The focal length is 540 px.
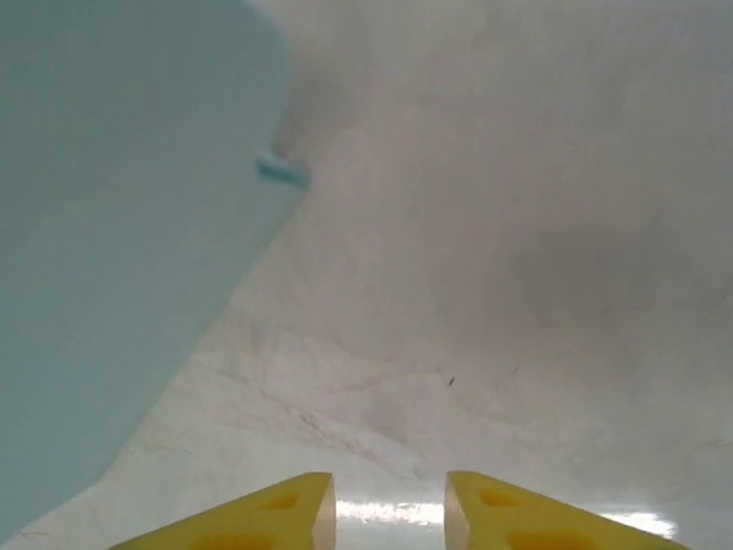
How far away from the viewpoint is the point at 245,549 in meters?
0.07

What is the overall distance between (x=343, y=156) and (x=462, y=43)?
50 mm

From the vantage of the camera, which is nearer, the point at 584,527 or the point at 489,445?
the point at 584,527

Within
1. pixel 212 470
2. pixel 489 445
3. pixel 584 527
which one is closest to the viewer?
pixel 584 527

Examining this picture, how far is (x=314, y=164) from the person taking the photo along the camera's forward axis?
0.18 m

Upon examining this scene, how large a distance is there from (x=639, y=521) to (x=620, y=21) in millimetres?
143

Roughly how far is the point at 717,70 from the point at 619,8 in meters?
0.03

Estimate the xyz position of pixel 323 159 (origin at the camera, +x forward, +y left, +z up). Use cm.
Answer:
(18.3, 1.4, 3.9)

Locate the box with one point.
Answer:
(69, 239)

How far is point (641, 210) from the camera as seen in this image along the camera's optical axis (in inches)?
5.96

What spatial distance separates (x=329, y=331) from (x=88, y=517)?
0.13 m

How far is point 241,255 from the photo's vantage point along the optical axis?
0.19 metres

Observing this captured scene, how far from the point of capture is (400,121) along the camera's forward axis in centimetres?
17.4

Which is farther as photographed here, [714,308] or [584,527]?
[714,308]

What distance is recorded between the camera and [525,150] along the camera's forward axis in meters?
0.16

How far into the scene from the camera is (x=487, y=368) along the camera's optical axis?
16.6cm

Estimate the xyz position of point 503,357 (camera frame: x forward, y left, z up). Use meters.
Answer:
(0.164, -0.042, -0.025)

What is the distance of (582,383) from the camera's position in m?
0.16
